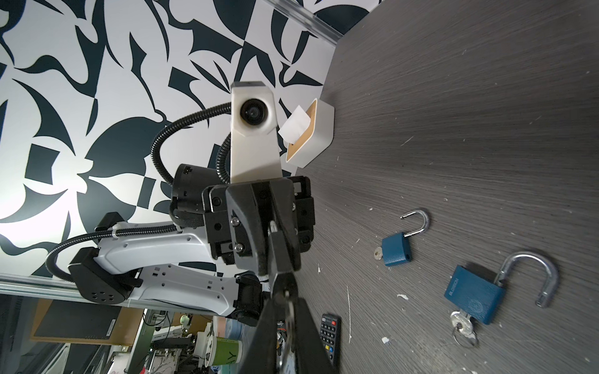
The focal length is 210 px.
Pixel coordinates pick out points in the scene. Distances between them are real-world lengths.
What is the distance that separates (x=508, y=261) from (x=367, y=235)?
0.179m

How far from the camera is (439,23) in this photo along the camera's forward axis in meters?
0.333

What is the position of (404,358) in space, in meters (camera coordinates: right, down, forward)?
(0.141, 0.188, 0.249)

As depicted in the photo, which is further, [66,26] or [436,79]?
[66,26]

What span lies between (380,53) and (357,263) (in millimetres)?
422

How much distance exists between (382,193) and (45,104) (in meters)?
0.867

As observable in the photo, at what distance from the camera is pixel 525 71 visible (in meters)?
0.217

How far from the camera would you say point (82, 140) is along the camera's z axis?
23.74 inches

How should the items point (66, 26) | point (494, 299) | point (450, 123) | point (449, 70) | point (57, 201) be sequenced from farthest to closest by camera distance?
point (57, 201) → point (66, 26) → point (449, 70) → point (450, 123) → point (494, 299)

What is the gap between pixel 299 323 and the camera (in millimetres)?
74

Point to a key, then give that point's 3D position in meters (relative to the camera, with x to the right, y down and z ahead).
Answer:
(289, 307), at (0.001, 0.044, 0.082)

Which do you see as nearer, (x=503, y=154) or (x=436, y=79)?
(x=503, y=154)

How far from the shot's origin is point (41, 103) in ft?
1.850

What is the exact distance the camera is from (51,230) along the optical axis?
2.037 feet

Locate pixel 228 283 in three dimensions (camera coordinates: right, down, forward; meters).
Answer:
(-0.128, 0.194, 0.463)

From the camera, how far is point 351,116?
505 mm

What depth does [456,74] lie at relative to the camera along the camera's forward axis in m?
0.284

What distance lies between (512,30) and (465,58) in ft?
0.150
